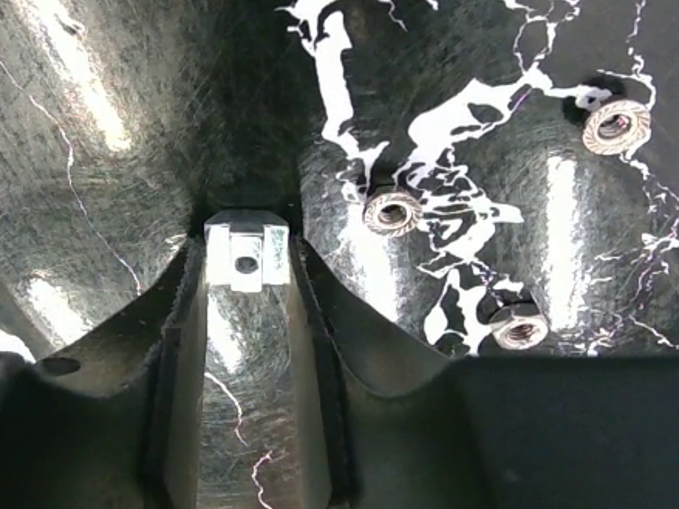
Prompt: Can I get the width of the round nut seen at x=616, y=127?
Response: 1.3 cm

